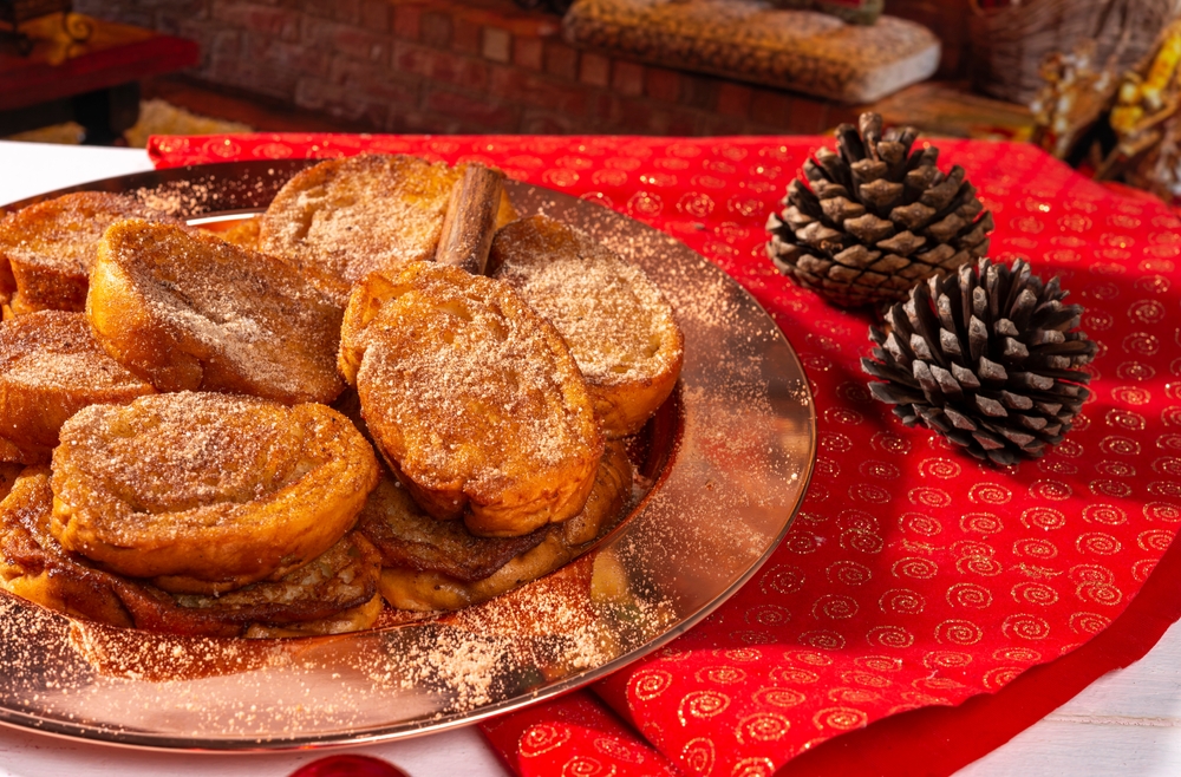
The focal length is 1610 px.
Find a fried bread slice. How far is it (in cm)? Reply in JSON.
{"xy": [207, 487], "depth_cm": 43.3}
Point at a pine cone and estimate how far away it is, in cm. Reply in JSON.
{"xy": [984, 360], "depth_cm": 53.3}
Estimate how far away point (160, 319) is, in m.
0.462
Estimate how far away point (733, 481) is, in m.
0.496
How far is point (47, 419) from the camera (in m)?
0.460
